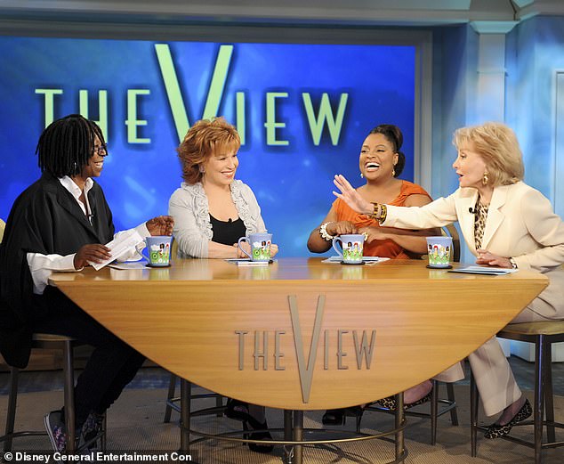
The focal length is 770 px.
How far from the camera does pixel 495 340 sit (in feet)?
10.7

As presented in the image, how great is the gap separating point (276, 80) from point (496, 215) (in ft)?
9.13

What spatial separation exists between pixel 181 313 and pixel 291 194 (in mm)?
3340

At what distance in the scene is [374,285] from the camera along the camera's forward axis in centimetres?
253

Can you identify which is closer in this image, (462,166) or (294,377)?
(294,377)

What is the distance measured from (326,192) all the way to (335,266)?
2834 millimetres

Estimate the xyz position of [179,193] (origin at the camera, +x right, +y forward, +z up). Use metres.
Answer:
(-0.49, 3.66, 0.18)

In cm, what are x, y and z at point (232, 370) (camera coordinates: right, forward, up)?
(-16, 255, -46)

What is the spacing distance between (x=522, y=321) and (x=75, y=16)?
12.2 feet

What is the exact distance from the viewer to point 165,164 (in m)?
5.64

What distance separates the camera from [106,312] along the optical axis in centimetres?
248

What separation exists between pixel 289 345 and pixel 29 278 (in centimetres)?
100

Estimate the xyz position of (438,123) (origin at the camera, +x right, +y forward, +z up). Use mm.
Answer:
(1171, 5801, 814)

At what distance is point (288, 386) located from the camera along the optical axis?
8.36 ft

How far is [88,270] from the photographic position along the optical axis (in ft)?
9.25

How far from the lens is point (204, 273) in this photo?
270 cm

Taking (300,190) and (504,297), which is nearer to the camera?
(504,297)

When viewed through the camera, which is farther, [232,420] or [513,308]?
[232,420]

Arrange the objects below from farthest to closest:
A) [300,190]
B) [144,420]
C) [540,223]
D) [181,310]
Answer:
[300,190] → [144,420] → [540,223] → [181,310]

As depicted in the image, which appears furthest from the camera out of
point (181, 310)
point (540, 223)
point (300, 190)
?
point (300, 190)

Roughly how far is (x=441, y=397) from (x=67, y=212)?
2605 mm

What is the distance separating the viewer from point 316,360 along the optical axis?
2.55 metres

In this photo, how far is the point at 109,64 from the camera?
18.2 ft
